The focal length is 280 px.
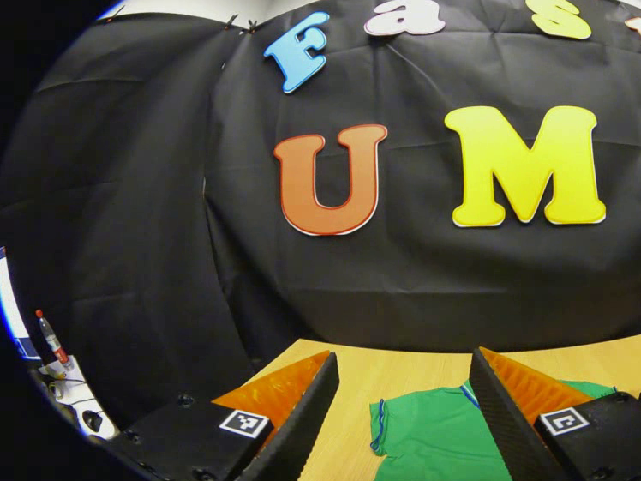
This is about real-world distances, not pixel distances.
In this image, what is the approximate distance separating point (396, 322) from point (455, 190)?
0.38 m

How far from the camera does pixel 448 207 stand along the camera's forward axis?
52.9cm

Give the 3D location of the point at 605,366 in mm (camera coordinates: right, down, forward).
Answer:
(532, 304, 260)

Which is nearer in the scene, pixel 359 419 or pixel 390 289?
pixel 359 419

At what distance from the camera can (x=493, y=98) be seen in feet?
1.50

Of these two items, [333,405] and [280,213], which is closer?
[333,405]

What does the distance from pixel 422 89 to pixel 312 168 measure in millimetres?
359

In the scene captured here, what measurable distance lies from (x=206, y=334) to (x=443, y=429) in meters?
0.69

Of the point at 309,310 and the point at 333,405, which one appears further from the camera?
the point at 309,310

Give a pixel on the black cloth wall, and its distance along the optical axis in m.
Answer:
(394, 273), 0.601 m

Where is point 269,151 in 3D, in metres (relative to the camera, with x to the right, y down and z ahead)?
(-0.165, -0.290, 0.767)

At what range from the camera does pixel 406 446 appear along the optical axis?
29.9cm

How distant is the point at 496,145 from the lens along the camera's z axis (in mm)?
460

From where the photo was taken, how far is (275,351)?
82.6 centimetres

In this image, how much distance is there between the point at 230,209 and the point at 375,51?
2.163 ft

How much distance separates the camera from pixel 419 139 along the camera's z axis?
0.56 m

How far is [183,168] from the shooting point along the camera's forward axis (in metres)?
0.74

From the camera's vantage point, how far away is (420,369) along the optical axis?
511 millimetres
